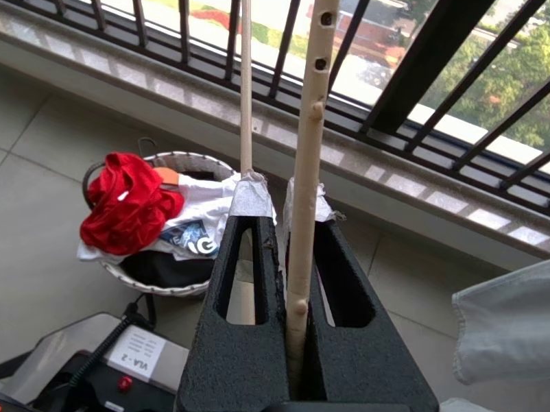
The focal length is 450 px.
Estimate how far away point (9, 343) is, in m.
1.234
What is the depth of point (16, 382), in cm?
97.5
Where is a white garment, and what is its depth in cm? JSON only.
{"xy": [190, 239], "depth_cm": 101.0}
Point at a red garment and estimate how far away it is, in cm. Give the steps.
Location: (123, 225)
Edge pixels: (88, 245), (154, 171)
Size in pixels = √((154 − 88)² + (245 − 171)²) = 99 px
Real size ≈ 21.4 cm
Distance from the camera = focal length × real size ÷ size in pixels = 450 × 21.4 ÷ 99 = 97.3 cm
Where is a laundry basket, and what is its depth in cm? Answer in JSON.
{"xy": [184, 162], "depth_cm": 111.5}
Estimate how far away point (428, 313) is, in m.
1.319
